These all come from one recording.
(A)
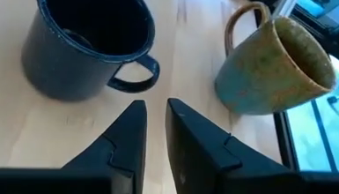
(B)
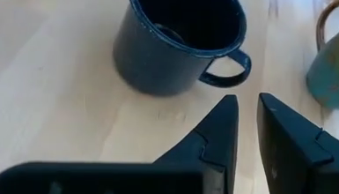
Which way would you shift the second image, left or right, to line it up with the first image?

Left

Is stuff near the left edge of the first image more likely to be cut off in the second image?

No

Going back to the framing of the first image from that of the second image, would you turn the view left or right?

Right

